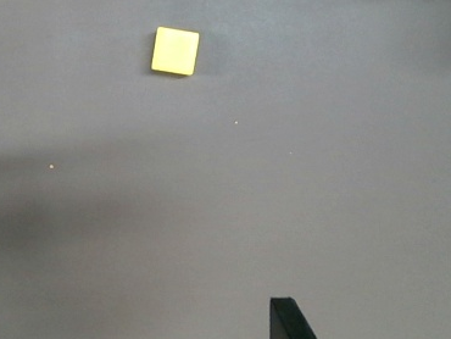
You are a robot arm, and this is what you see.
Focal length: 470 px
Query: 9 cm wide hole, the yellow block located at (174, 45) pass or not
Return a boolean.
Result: True
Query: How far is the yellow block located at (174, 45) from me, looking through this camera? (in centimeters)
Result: 54.1
